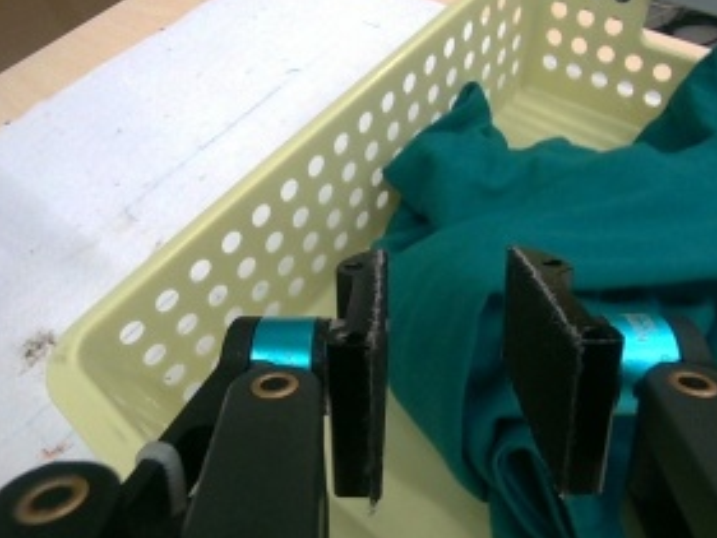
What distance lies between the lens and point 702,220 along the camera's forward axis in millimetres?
181

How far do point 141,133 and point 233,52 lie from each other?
91mm

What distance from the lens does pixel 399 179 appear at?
23.6cm

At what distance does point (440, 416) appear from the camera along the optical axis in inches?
6.72

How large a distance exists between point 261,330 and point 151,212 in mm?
252

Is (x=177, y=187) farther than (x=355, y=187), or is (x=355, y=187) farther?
(x=177, y=187)

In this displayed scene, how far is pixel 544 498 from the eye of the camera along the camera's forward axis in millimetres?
167

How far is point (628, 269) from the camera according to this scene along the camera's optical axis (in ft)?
0.507

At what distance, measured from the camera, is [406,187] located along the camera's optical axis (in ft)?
0.771

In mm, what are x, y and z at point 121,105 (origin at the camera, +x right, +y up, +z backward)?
(-156, 108, -375)

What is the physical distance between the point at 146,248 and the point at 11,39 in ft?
5.271

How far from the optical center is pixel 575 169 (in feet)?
0.701

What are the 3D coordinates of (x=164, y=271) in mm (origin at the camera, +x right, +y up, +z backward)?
(-62, -1, -182)

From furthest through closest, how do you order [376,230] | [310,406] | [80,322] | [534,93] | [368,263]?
[534,93], [376,230], [80,322], [368,263], [310,406]

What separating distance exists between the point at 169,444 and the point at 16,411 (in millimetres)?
228

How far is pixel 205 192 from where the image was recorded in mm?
317

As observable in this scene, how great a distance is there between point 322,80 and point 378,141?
141 mm

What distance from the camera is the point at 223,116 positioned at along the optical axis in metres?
0.354

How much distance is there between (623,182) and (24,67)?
0.460 metres

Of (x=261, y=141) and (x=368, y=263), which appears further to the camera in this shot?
(x=261, y=141)

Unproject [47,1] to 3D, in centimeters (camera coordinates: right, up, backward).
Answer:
(-84.6, 73.0, -155.5)

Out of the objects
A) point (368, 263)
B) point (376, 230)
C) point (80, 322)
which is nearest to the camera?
point (368, 263)

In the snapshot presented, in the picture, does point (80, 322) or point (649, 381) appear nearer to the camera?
point (649, 381)
